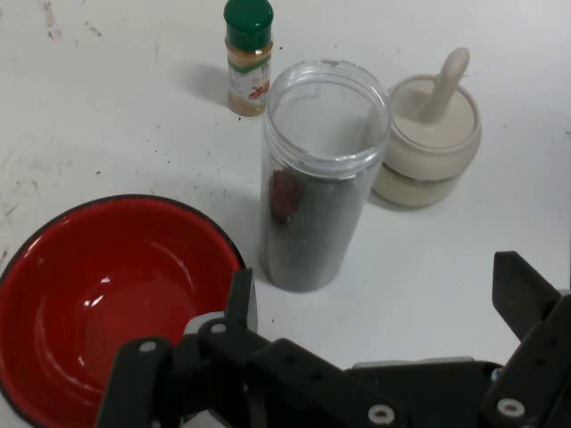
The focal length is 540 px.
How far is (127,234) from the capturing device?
0.371 m

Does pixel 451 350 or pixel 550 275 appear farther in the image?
pixel 550 275

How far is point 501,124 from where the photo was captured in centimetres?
48.7

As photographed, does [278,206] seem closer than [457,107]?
Yes

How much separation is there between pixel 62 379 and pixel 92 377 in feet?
0.062

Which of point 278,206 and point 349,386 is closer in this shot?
point 349,386

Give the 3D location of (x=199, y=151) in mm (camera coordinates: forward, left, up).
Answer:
(455, 73, 53)

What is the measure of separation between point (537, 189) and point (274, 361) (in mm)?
407

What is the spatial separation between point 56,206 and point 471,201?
0.332 meters

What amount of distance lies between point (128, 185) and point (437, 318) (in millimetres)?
261

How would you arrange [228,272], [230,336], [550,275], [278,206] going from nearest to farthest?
[230,336]
[278,206]
[228,272]
[550,275]

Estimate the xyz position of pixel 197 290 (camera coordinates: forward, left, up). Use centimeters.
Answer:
(38.0, 6.3, -5.4)

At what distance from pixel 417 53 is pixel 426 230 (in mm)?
191

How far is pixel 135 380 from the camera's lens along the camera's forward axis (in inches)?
4.44

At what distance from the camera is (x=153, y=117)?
467 mm

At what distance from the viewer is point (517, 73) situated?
1.694 ft

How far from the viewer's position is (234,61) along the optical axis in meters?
0.421

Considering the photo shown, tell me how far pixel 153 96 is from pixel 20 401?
0.273 meters

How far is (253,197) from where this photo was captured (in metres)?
0.438

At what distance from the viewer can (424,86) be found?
15.62 inches

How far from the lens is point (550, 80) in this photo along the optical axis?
1.687 ft

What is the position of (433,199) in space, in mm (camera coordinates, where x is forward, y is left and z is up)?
(418, -113, 11)

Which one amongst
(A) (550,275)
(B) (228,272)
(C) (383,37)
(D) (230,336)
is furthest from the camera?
(C) (383,37)
